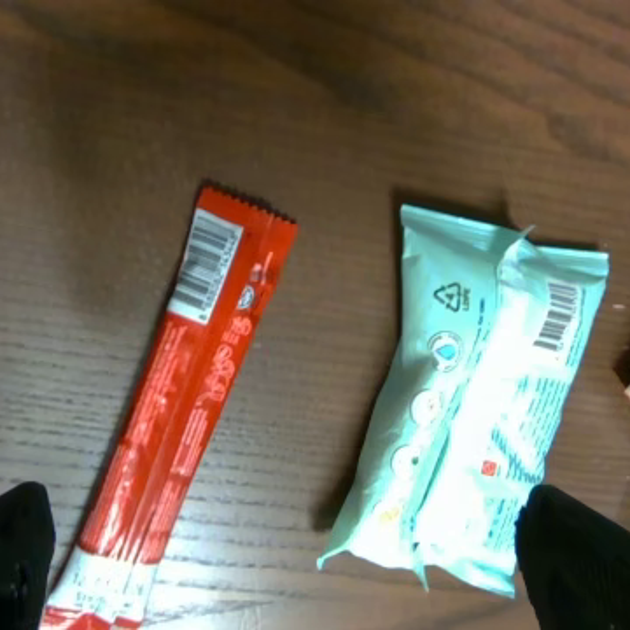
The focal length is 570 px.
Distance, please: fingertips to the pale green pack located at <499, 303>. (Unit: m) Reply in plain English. Close to 0.119m.
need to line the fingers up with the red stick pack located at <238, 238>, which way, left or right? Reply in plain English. The answer is left.
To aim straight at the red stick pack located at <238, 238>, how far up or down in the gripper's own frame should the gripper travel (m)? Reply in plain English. Go 0.015m up.
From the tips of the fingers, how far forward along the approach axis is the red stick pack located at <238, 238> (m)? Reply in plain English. 0.101m or so.
